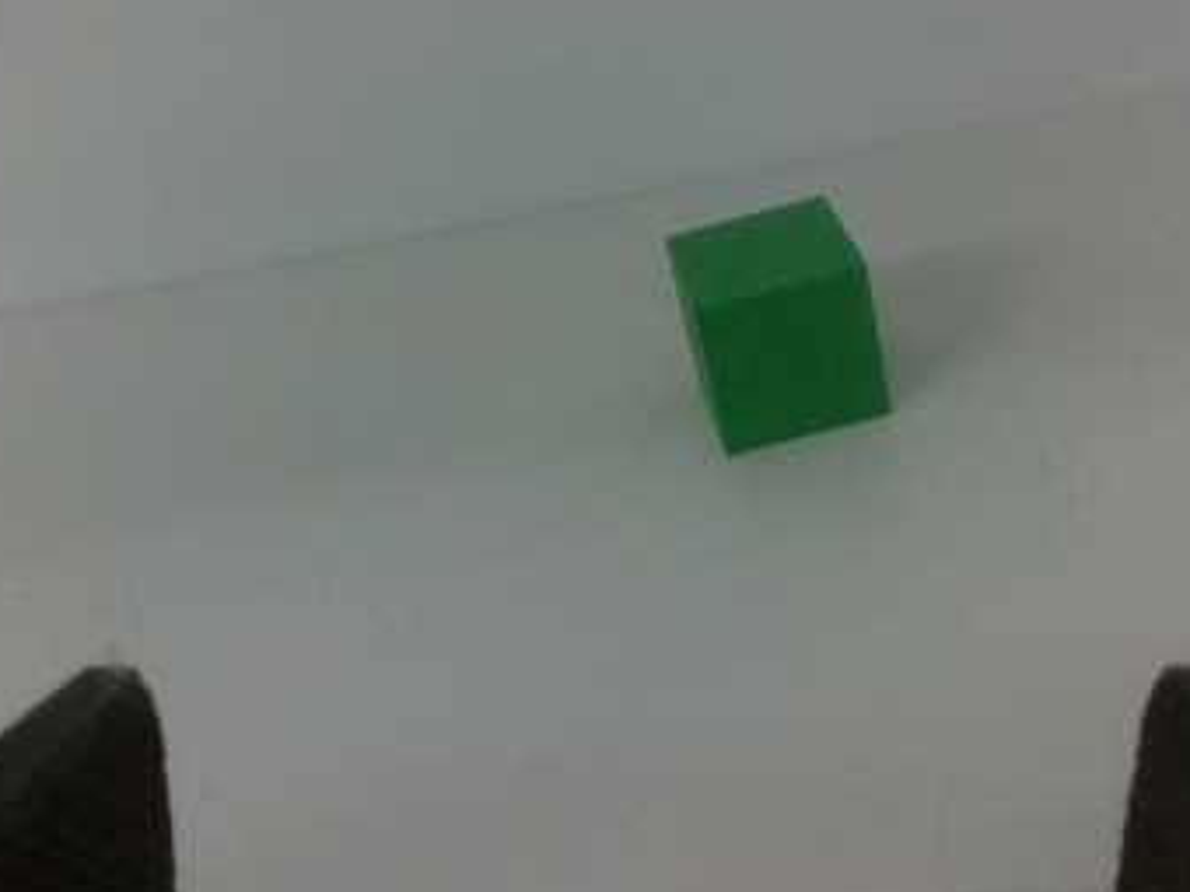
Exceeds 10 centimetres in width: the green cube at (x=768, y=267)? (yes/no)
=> no
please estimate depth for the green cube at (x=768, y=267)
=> 437 millimetres
